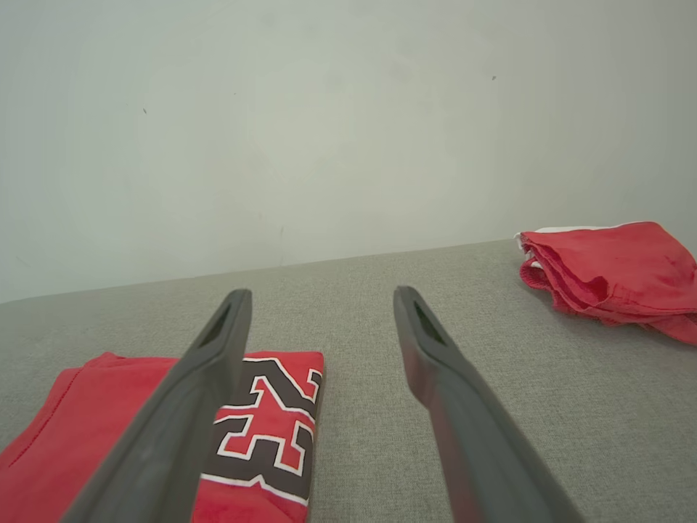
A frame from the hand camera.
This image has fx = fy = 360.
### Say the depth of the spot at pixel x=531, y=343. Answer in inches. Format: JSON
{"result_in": 11}

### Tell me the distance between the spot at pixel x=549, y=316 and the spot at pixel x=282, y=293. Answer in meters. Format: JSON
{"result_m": 0.27}

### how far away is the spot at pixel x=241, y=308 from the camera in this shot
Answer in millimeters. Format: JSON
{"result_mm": 95}

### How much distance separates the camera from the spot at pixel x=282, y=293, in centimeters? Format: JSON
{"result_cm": 42}

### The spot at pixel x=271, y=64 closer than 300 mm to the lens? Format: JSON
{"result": false}

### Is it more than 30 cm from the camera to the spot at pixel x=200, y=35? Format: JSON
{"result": true}

